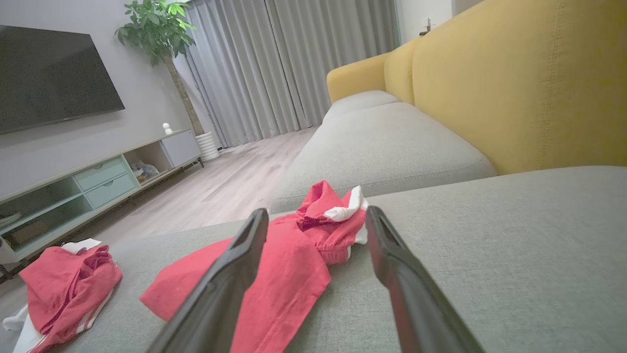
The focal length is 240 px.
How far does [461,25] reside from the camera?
0.70m

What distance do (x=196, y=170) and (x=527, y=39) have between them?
10.299 feet

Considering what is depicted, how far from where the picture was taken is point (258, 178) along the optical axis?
1.99m

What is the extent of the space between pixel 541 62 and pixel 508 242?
39.3cm

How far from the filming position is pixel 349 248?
9.73 inches

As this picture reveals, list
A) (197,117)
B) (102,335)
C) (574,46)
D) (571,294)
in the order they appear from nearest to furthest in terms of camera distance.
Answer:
1. (571,294)
2. (102,335)
3. (574,46)
4. (197,117)

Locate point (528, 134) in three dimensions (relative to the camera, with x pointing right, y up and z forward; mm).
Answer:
(432, 126, 473)

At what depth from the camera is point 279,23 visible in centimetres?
313.8

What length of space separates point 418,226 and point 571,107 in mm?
398

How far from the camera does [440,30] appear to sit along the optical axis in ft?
3.08

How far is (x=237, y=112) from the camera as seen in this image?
371.5 centimetres

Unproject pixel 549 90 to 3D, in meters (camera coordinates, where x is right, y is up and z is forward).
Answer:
(0.422, 0.189, 0.413)

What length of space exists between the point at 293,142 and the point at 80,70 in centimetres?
207.0

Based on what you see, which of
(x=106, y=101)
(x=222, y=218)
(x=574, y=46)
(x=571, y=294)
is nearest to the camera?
(x=571, y=294)

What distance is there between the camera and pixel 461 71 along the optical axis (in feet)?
2.33

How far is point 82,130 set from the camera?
2047 mm

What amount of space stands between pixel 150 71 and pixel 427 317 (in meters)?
3.75

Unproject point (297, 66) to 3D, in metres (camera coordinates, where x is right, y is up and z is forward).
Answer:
(-0.237, 1.795, 3.330)

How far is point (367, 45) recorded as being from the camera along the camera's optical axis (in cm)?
309.9

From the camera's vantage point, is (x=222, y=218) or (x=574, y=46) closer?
(x=574, y=46)

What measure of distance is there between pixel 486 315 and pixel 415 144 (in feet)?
1.76

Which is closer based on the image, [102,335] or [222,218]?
[102,335]

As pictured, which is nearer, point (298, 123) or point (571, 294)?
point (571, 294)
